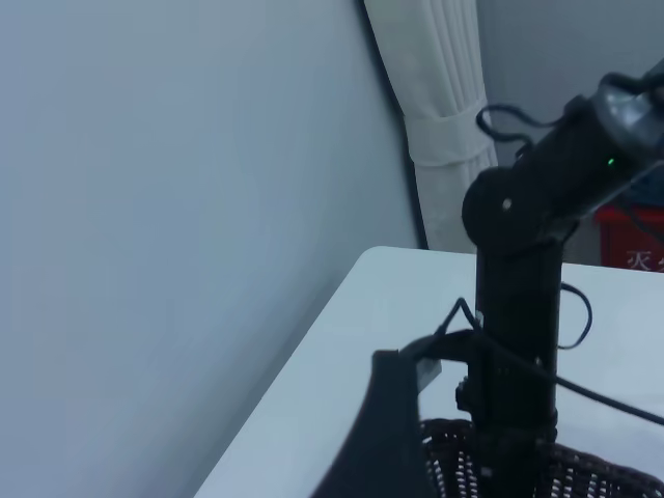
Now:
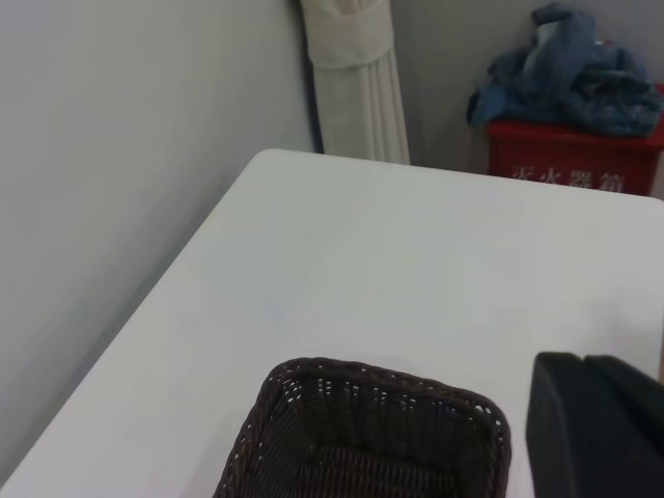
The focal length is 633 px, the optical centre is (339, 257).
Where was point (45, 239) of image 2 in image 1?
[172, 342]
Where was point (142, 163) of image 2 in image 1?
[258, 266]
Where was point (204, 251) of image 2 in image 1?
[316, 349]
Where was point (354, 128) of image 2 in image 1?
[456, 220]
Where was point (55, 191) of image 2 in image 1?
[182, 297]
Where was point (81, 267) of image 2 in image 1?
[202, 367]
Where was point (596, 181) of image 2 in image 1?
out of view
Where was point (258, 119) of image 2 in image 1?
[363, 218]
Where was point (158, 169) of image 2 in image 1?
[271, 271]
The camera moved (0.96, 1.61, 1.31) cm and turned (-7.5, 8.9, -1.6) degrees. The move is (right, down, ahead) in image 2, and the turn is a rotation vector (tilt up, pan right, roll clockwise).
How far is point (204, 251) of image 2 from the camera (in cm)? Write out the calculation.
Same point in image 1: (316, 349)
Lens distortion: small
Corrected for the turn = (316, 349) rotated by (7.5, -8.9, 1.6) degrees = (215, 264)
Shift in y = 264 − 251 = 13 px
Pixels from centre = 264 − 257 = 7 px
Depth = (focal length × move down − pixels from centre × move ahead) / shift = (633 × 1.61 − 7 × 1.31) / 13 = (1019.13 − 9.17) / 13 = 1009.96 / 13 = 77.7 cm
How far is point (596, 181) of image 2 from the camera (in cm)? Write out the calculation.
Same point in image 1: out of view, so can't triangulate
Depth ≈ 106.7 cm
